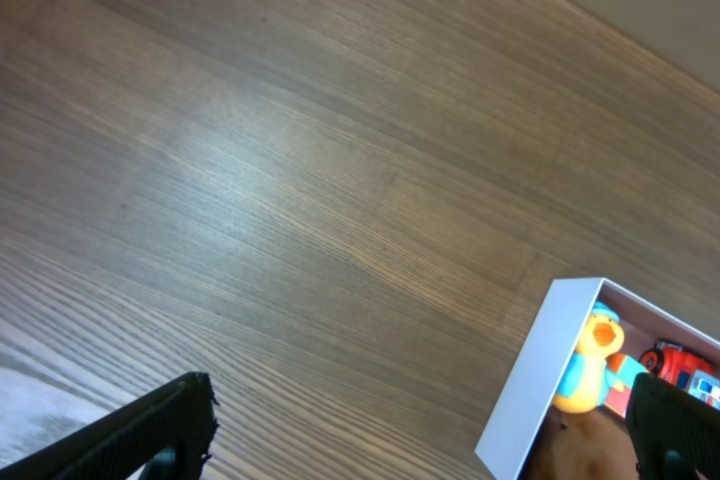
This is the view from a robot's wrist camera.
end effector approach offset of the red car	25.5 centimeters
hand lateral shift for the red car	right: 24.1 centimeters
